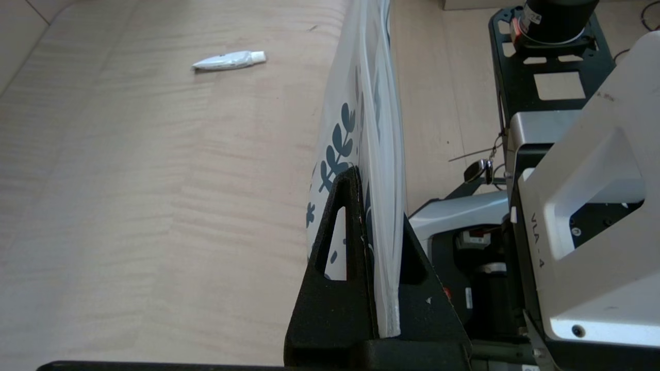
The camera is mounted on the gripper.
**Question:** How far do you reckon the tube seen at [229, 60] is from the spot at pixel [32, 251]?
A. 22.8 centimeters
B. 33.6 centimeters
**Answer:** A

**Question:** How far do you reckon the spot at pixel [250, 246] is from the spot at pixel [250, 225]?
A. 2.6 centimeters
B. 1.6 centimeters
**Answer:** B

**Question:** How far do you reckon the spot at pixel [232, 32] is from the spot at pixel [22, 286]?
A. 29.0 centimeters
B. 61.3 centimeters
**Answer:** A

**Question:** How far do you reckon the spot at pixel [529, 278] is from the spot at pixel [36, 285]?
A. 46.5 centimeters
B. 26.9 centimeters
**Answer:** A

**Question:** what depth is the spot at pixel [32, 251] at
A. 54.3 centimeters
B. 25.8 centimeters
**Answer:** B

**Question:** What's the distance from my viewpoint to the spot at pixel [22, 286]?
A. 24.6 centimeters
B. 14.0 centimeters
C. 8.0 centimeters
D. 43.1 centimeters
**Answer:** A

